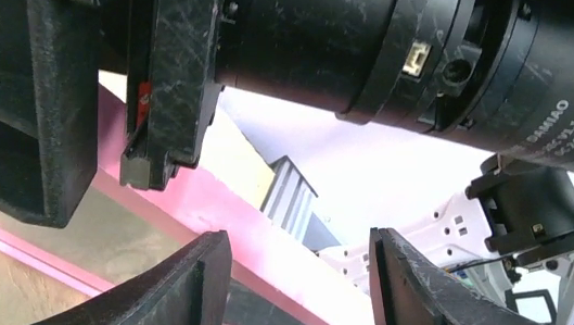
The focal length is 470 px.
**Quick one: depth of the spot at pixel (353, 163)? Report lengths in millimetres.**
Approx. 793 millimetres.

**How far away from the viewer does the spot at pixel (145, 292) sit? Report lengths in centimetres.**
Approx. 9.3 centimetres.

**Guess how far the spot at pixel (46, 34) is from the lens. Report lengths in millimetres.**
Approx. 76 millimetres.

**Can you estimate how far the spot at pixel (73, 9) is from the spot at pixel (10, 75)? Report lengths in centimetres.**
Approx. 2.7 centimetres.

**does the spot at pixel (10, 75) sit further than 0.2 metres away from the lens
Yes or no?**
No.

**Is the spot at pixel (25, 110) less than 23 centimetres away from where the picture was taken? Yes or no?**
Yes.

